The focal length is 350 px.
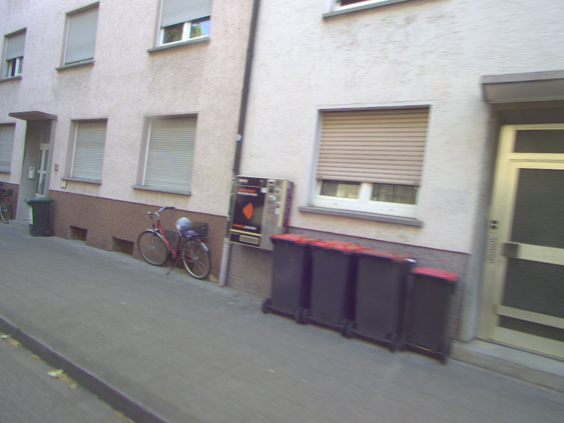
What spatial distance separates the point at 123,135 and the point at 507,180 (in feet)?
23.9

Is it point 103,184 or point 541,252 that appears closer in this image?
point 541,252

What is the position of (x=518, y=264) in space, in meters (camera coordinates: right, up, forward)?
(2.69, -0.58, 3.79)

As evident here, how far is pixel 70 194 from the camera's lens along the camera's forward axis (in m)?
8.83

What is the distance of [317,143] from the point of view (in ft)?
17.0

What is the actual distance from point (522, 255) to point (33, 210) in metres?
10.1

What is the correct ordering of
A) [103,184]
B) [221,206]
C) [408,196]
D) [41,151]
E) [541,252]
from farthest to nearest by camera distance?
[41,151] → [103,184] → [221,206] → [408,196] → [541,252]

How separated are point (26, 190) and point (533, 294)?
12096mm

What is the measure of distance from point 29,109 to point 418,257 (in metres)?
11.3

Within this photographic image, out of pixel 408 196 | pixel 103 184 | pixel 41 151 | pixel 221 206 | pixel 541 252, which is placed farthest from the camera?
pixel 41 151

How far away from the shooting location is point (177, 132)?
23.2 feet

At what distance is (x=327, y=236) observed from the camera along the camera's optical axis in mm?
4900

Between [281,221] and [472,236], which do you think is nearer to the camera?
[472,236]

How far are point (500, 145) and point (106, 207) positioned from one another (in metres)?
7.63

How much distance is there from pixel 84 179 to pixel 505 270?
29.6 feet

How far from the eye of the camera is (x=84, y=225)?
8.44 m

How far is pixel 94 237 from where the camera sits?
8.15 meters

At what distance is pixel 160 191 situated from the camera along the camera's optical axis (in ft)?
22.6

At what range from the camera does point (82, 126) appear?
9067mm

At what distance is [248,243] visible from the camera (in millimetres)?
5297

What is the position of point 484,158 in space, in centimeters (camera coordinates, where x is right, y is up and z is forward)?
(231, 58, 385)

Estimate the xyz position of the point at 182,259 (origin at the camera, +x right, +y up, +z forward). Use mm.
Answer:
(-1700, -802, 6071)

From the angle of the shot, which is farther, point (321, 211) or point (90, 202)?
point (90, 202)
